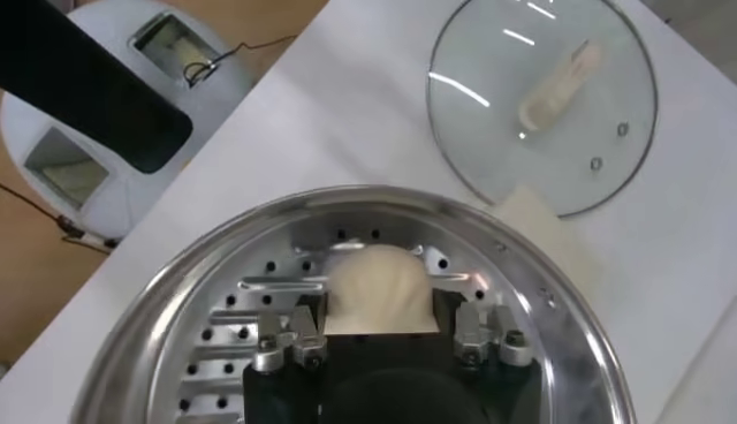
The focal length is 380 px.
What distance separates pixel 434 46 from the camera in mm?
432

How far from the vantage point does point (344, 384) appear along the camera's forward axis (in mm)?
130

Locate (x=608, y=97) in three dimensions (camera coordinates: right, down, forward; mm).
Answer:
(280, -138, 444)

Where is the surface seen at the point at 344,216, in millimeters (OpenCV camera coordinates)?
(-19, 2, 261)

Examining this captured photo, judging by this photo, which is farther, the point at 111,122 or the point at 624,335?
the point at 111,122

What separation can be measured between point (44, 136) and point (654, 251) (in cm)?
119.1

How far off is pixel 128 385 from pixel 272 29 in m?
1.220

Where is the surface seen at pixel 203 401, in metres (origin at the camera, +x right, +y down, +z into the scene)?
(-0.114, 0.127, 0.252)

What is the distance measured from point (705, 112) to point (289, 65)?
1.642 ft

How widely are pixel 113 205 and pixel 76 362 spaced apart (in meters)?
0.606

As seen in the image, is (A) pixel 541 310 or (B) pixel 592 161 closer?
(A) pixel 541 310

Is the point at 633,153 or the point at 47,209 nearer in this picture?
the point at 633,153

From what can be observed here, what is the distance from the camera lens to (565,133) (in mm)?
440

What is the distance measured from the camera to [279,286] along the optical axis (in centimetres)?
26.4

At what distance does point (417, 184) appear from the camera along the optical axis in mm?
425

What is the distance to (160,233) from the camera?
0.395 meters

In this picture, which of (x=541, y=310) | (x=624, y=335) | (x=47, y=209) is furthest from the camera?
(x=47, y=209)

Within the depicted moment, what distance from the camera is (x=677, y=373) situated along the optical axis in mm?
427

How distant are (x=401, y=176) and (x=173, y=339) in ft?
0.889

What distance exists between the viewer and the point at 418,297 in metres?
0.229

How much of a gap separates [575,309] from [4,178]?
1.457 metres

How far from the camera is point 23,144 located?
863 millimetres

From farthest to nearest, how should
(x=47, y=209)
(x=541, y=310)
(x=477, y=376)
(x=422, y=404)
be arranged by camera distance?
1. (x=47, y=209)
2. (x=541, y=310)
3. (x=477, y=376)
4. (x=422, y=404)
